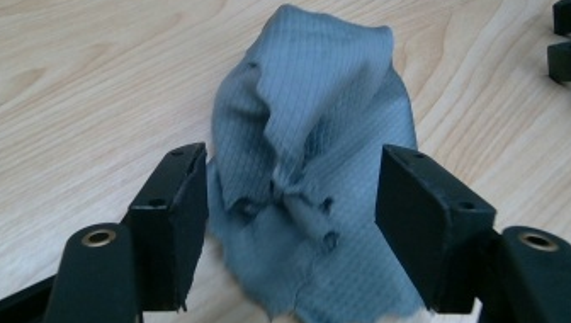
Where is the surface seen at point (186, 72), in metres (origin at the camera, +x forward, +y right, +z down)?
(0.196, -0.054, -0.048)

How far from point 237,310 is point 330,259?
0.040 m

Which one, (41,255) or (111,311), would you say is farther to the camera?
(41,255)

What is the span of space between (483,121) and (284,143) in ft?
0.491

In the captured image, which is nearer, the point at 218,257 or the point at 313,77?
the point at 313,77

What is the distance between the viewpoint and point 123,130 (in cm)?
17.0

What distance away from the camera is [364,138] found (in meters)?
0.173

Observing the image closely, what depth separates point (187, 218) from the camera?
0.082 m

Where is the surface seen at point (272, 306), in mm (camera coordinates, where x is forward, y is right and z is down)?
(140, -5, 55)

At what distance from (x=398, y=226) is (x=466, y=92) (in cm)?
16.0

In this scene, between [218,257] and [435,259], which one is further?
[218,257]

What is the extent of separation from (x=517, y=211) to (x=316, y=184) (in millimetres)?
105

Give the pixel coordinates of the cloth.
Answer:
(313, 133)

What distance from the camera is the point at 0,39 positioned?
18.6 centimetres

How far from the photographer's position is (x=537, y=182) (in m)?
0.197

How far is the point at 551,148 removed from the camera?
211 millimetres

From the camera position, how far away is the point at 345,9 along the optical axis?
247 millimetres

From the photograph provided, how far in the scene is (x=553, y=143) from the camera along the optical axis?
21.3cm
